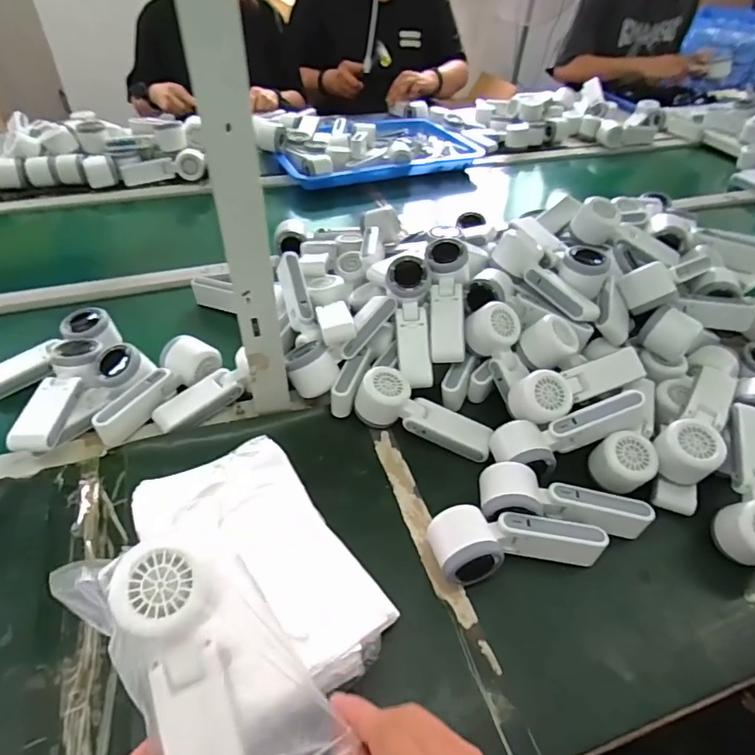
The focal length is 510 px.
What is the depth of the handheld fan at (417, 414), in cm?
60.0
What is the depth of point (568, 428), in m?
0.530
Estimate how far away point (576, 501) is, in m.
0.499
